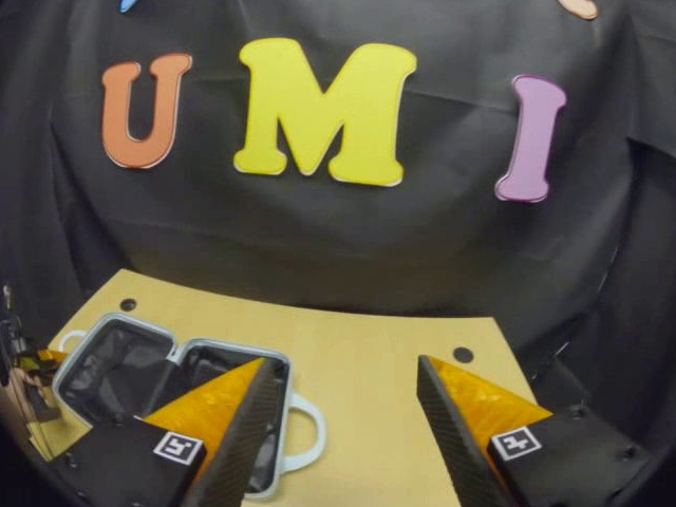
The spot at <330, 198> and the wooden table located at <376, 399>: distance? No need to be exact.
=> 0.50m
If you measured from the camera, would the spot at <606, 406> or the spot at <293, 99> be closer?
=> the spot at <293, 99>
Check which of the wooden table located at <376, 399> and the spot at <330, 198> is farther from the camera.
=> the spot at <330, 198>
